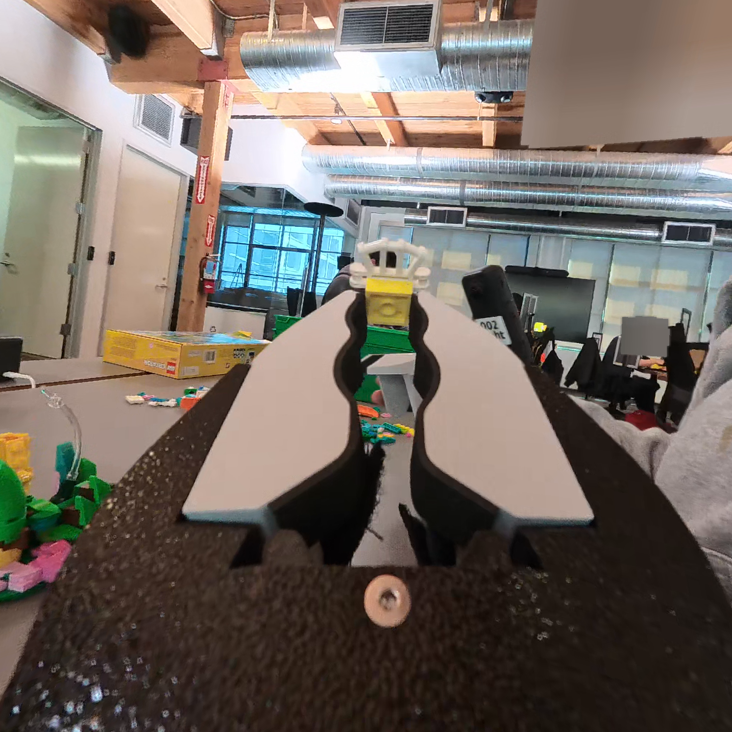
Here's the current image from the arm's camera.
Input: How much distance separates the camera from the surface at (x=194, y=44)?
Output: Depth: 324.8 centimetres.
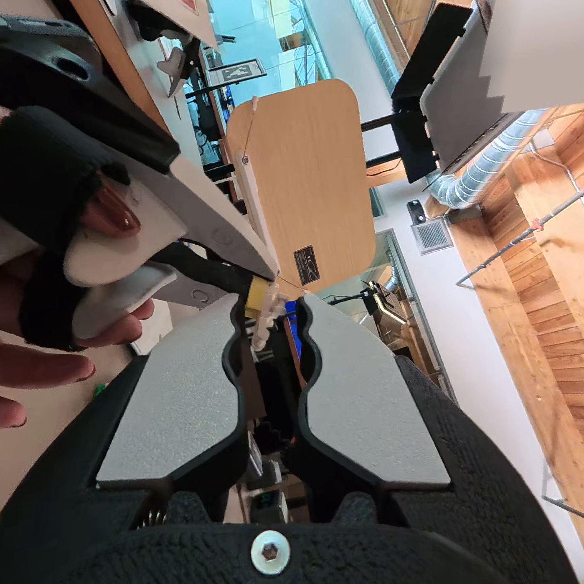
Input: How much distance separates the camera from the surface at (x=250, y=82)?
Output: Depth: 525.8 centimetres.
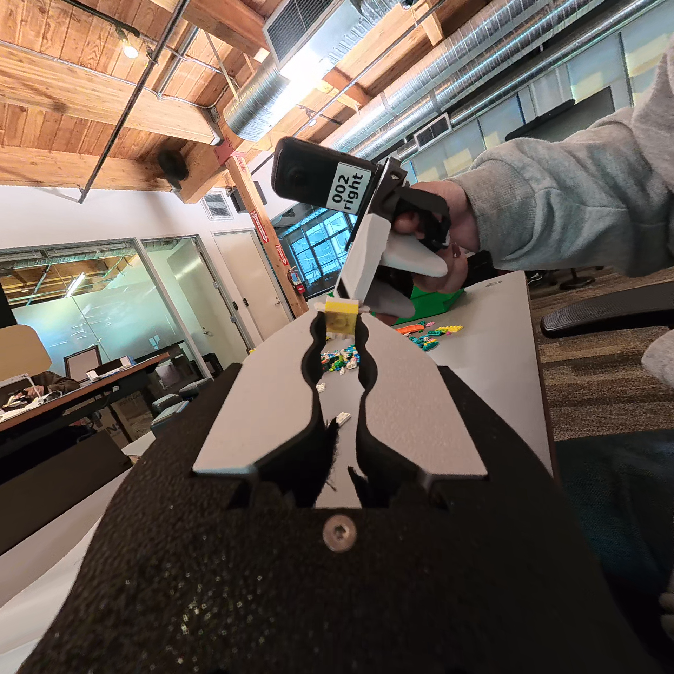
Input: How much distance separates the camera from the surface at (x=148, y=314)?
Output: Depth: 385.6 centimetres.
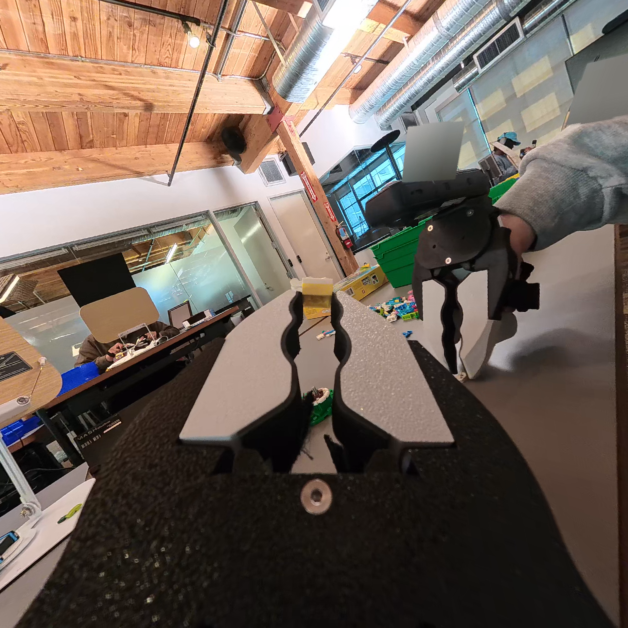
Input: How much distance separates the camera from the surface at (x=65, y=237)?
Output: Depth: 311.6 centimetres.
